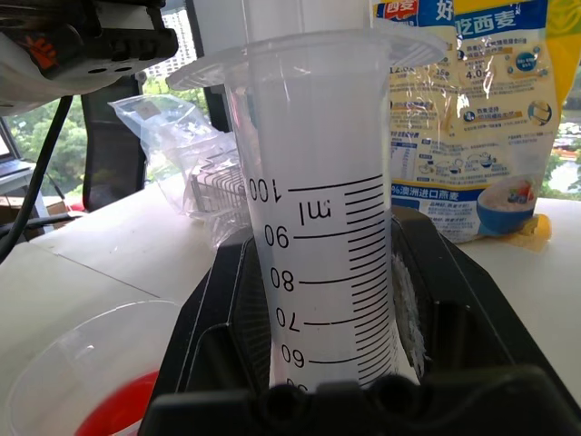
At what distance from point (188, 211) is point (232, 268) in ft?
1.438

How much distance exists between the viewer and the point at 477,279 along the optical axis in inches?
2.46

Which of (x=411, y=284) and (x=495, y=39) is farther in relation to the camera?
(x=495, y=39)

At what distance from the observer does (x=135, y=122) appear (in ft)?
1.784

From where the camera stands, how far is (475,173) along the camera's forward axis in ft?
1.132

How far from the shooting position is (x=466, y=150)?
0.343 m

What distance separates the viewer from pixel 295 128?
0.224ft

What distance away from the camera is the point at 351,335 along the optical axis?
0.265ft

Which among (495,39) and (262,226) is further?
(495,39)

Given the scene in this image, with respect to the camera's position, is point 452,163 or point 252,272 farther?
point 452,163

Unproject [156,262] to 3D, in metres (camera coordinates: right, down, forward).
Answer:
(-0.156, 0.055, 0.430)

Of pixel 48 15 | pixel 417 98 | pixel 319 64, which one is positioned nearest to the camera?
pixel 319 64

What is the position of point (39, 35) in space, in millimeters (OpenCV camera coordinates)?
(-73, -54, 105)

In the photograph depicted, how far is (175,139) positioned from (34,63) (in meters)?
0.452

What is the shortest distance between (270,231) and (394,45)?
0.045 m

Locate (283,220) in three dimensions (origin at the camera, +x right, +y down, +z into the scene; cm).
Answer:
(-0.1, 0.1, 7.4)

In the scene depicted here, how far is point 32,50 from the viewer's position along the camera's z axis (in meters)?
0.111

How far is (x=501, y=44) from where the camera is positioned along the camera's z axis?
1.102 feet

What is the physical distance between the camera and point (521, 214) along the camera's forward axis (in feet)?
1.190

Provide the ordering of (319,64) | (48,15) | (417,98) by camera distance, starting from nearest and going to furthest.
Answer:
1. (319,64)
2. (48,15)
3. (417,98)

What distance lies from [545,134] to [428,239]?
35.5 cm

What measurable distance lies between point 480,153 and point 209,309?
1.158ft

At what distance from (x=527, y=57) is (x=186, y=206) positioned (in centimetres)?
41.2
